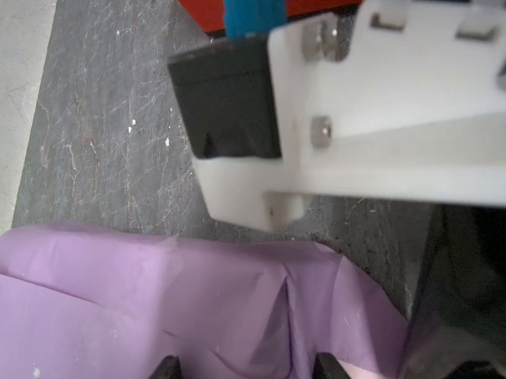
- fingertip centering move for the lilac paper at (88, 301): 7.0 cm to the left, 0.2 cm up
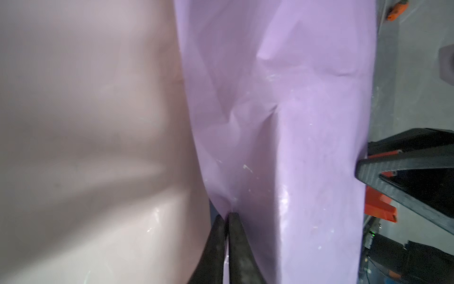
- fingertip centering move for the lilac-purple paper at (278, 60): 2.0 cm to the right, 8.4 cm up
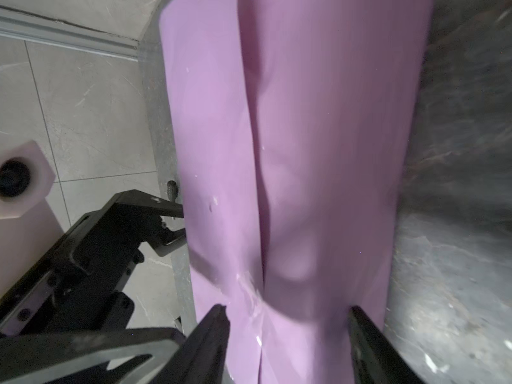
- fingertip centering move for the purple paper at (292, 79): 0.3 cm to the right, 8.7 cm up
